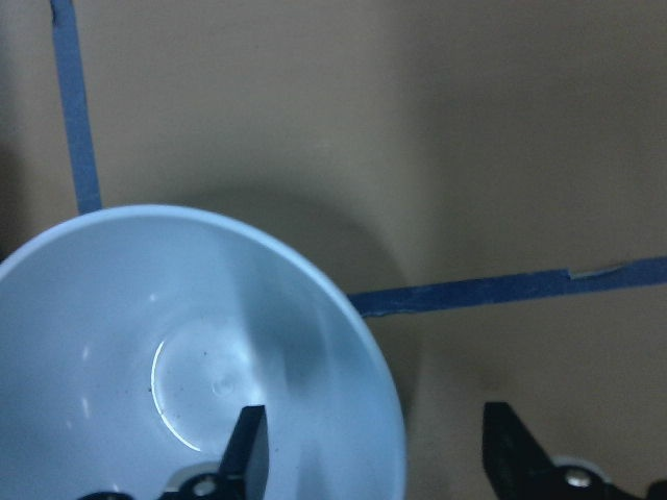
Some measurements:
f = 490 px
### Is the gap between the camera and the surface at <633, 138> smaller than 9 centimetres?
no

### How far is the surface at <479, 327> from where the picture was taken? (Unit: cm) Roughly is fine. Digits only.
19

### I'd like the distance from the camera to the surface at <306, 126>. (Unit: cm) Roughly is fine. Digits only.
19

